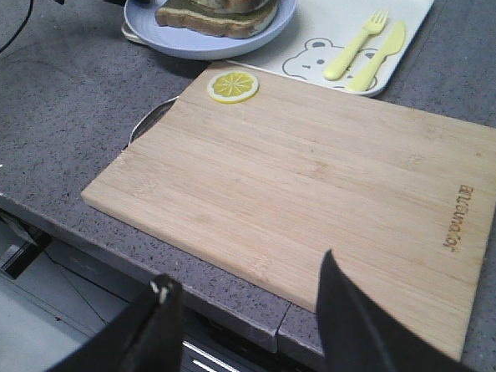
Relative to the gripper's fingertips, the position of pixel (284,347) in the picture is lower.
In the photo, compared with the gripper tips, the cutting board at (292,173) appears higher.
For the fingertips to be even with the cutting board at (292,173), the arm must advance 260 mm.
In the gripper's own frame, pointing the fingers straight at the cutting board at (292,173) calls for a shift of 44 mm to the right and 48 mm down.
